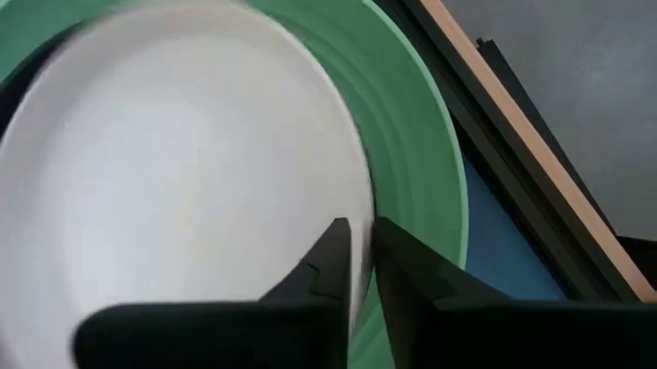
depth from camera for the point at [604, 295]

That's 16.0 cm.

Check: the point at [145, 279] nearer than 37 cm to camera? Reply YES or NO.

YES.

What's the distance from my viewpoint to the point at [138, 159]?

I'd say 14.6 cm.

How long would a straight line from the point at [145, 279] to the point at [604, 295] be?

Looks like 21.6 cm.

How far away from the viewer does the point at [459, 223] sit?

The depth is 13.7 cm.

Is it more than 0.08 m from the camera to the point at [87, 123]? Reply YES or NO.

YES.

